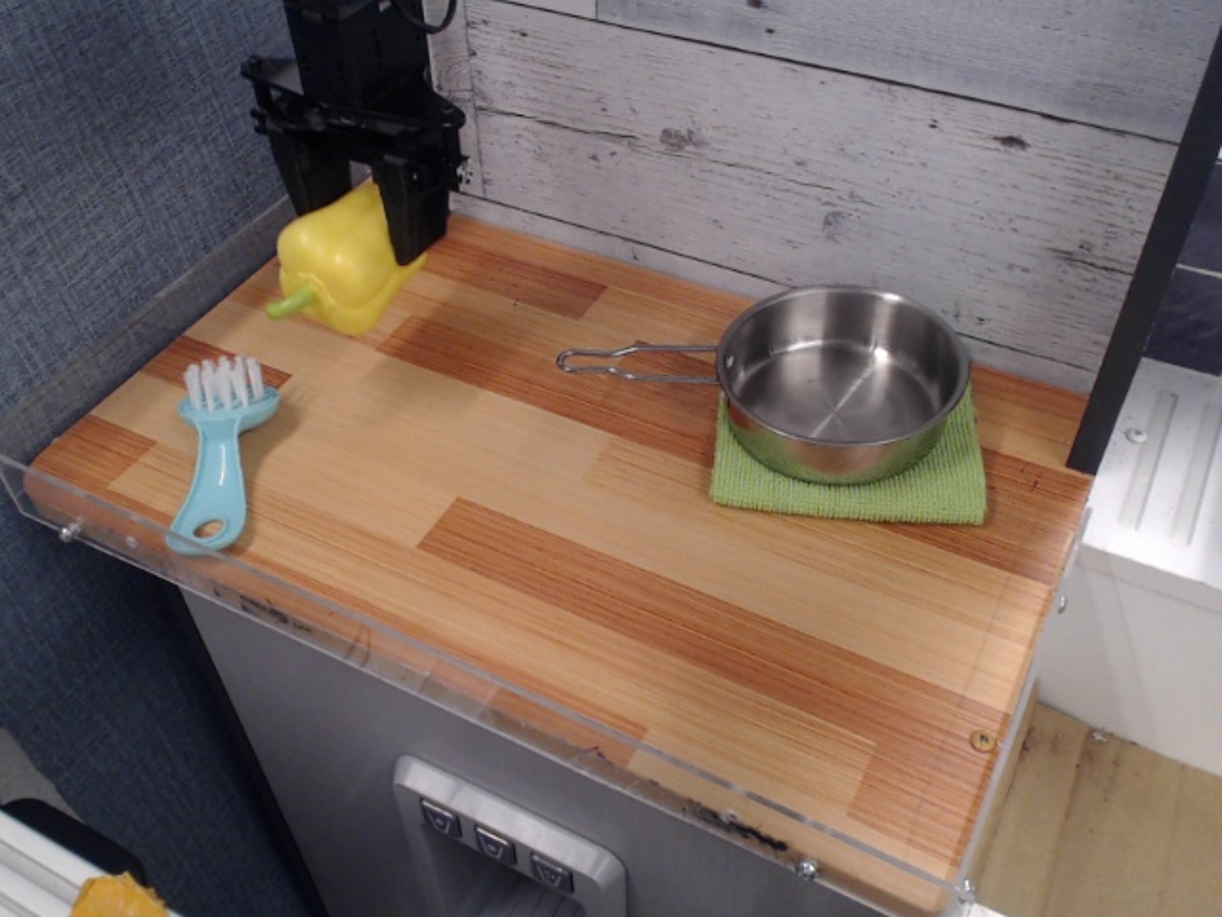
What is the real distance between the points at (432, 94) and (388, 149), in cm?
2.7
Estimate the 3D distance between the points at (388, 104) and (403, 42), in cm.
2.7
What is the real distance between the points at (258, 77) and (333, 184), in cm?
5.2
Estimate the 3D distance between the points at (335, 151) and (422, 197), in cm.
4.5
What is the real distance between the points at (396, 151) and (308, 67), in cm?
4.3
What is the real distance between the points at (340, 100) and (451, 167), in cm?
4.8
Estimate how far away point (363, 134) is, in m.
0.453
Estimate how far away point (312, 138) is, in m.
0.462
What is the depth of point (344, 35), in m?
0.411
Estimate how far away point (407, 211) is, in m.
0.447
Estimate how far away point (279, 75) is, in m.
0.452
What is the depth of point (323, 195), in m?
0.484
